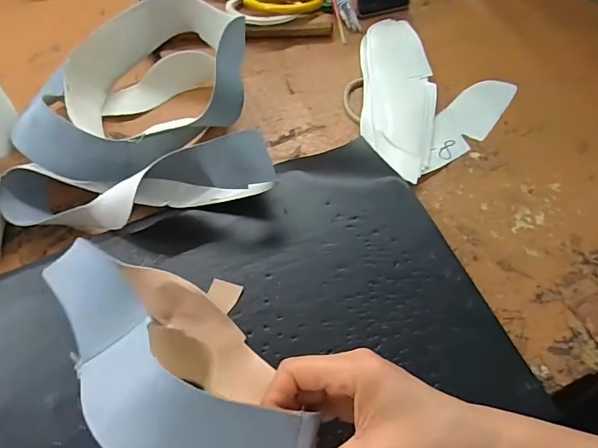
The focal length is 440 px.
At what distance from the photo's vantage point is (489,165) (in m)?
0.473

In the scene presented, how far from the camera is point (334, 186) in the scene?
43.6 cm

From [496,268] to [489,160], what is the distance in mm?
128

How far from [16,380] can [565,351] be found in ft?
1.529

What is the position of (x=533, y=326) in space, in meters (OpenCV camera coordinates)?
(0.213, 0.094, 0.391)

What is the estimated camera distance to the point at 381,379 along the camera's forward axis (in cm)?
24.1

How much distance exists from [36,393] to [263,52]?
0.430m

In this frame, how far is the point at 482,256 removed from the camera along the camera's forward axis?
0.424 meters

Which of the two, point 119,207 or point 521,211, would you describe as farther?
point 521,211

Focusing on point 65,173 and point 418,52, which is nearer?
point 65,173

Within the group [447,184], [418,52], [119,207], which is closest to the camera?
[119,207]

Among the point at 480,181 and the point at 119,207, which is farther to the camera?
the point at 480,181

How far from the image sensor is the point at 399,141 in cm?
47.6

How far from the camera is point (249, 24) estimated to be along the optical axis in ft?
1.762

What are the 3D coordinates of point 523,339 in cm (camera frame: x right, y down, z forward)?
(20.3, 10.4, 38.8)

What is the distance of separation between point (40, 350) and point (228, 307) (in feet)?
0.514

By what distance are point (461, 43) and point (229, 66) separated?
0.322 metres

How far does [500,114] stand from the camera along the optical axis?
504 millimetres

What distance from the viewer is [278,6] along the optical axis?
0.554 meters

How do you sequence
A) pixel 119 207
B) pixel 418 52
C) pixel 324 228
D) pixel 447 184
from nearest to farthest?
1. pixel 119 207
2. pixel 324 228
3. pixel 447 184
4. pixel 418 52

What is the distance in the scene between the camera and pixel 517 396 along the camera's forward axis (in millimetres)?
345

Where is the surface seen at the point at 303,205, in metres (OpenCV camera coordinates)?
(0.004, -0.018, 0.426)

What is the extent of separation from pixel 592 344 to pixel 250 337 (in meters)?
0.302
